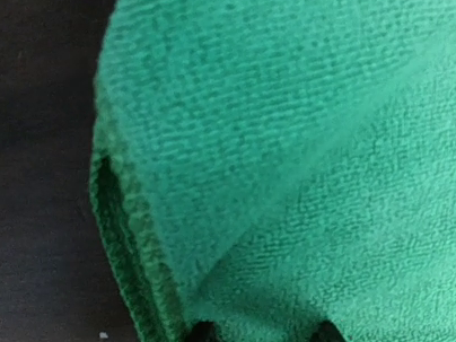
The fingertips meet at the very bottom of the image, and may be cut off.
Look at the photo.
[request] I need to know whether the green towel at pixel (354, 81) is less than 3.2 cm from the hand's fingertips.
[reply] no
